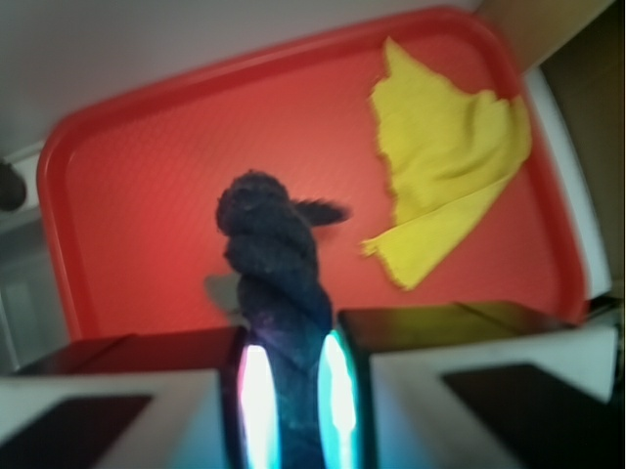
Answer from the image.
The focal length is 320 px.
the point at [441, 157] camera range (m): 0.26
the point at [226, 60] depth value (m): 0.26
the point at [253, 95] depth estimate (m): 0.26
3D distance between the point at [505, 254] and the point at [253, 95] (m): 0.24
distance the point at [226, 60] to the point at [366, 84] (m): 0.12
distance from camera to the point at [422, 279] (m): 0.25
